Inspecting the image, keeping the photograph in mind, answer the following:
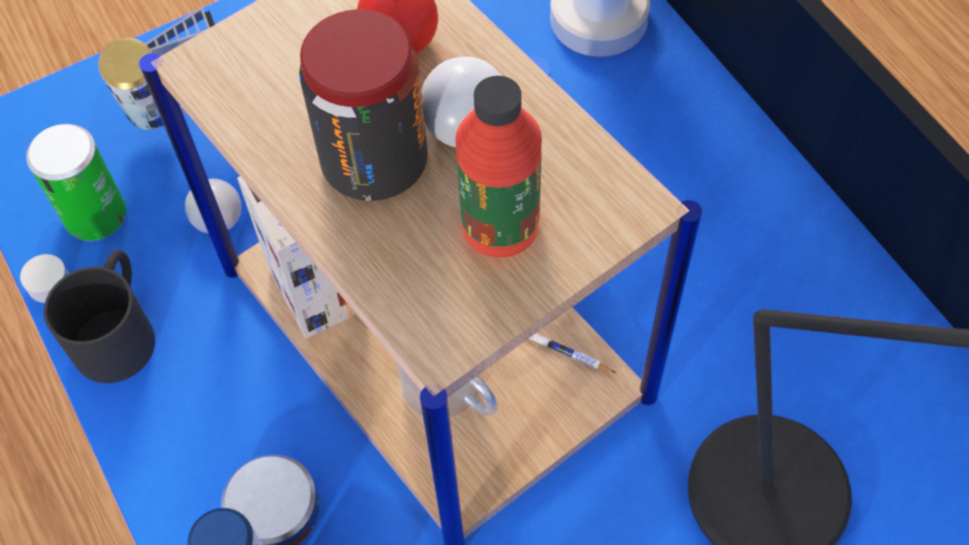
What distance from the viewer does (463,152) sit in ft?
2.648

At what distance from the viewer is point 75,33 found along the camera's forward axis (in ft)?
8.422

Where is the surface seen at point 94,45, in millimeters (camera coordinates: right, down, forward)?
(-797, -463, 2550)

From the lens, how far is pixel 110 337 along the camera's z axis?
115.2cm

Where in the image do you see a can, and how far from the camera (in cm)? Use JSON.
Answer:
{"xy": [76, 182], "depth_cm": 120.9}

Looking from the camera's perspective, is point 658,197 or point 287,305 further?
point 287,305

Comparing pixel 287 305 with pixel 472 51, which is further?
pixel 287 305

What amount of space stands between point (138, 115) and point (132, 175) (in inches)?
3.32

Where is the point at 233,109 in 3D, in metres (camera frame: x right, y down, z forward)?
(-0.194, -0.126, 0.966)

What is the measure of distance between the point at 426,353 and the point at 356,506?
344mm

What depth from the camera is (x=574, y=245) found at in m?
0.899

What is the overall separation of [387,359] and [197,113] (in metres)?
0.343

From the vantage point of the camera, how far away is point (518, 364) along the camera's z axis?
3.939 ft

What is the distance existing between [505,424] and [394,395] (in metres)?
0.110

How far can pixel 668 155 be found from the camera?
1338 millimetres

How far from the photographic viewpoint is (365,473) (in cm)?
116.8

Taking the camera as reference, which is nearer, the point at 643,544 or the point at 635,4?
the point at 643,544

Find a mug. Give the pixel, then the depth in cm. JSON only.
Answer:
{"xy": [95, 316], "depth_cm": 125.2}

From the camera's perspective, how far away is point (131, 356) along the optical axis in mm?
1198
